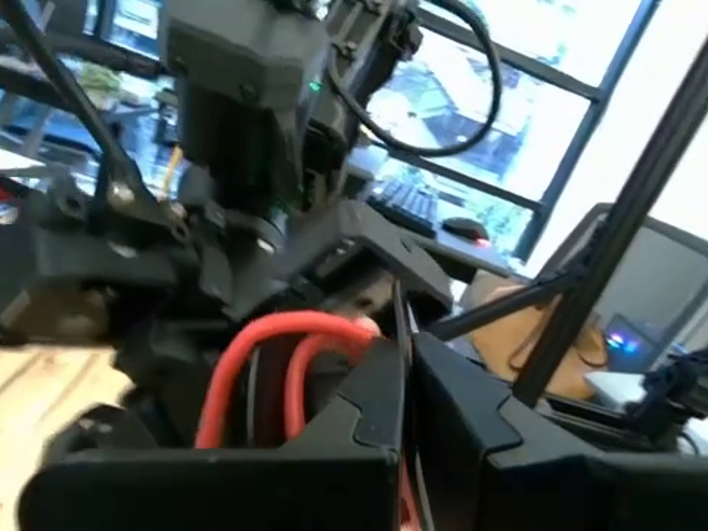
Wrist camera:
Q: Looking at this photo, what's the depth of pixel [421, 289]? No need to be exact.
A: 14 cm
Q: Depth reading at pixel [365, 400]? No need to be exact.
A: 7 cm
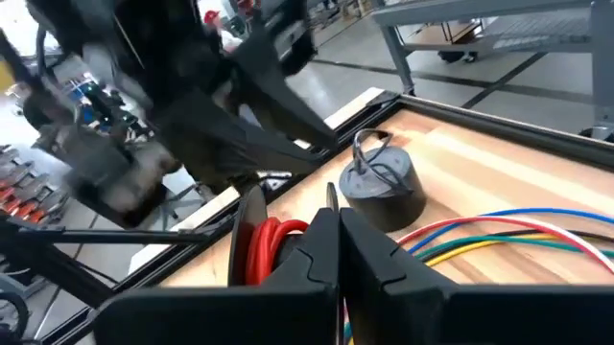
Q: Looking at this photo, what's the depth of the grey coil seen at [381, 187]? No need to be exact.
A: 40 cm
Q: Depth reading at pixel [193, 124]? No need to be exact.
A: 16 cm
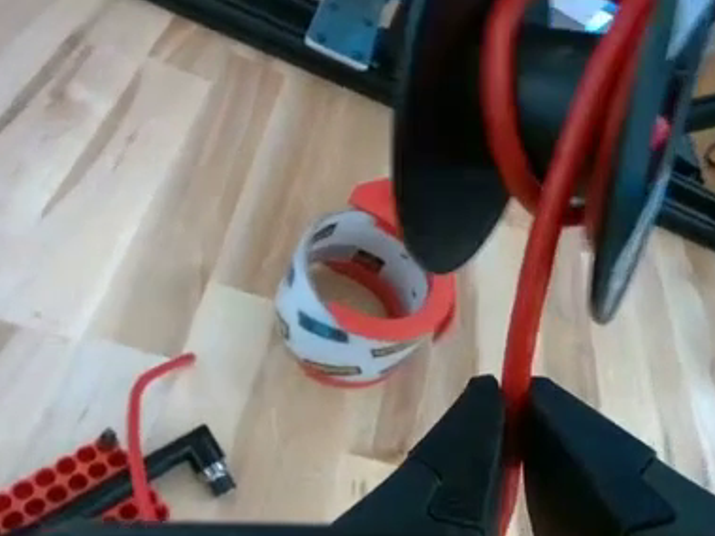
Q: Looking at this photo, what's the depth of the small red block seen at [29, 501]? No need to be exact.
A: 24 cm
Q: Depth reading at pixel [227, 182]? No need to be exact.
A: 40 cm
